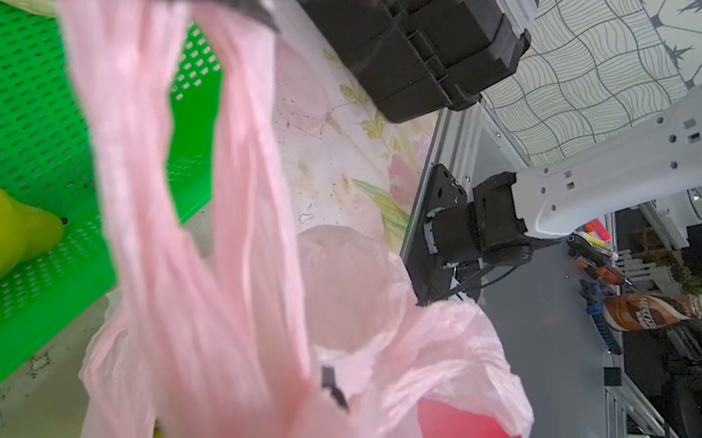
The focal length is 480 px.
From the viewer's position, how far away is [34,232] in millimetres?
271

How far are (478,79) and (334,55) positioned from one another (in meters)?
0.170

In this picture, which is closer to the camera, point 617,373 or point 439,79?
point 439,79

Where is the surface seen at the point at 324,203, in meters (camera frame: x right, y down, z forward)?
(-0.030, -0.017, 0.503)

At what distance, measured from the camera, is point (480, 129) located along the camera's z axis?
0.795 metres

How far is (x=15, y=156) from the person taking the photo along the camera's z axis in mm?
299

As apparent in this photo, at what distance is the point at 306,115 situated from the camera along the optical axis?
0.508 meters

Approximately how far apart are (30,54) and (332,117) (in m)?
0.306

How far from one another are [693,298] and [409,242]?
1.976 feet

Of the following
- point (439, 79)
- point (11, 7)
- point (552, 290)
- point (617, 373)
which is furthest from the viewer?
point (617, 373)

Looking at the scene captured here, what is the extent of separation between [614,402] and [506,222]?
578mm

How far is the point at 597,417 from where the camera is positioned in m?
0.840

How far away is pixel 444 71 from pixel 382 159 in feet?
0.413

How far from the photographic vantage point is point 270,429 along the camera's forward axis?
0.278 feet

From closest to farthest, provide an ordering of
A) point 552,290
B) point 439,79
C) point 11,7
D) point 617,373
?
point 11,7 → point 439,79 → point 552,290 → point 617,373

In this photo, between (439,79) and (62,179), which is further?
(439,79)

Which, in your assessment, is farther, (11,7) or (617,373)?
(617,373)

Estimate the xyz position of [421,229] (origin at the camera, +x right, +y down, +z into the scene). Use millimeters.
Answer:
(83, 8, 598)

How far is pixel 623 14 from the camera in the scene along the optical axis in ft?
2.142

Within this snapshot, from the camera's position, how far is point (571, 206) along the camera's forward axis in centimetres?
43.5

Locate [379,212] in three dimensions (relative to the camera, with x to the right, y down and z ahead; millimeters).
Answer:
(30, -10, 564)

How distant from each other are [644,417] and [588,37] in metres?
0.655

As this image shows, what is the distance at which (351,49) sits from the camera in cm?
54.7
